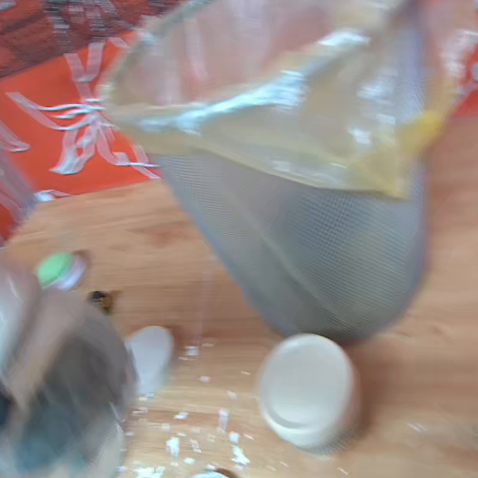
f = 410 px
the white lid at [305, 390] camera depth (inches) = 12.9
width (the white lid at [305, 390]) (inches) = 3.2
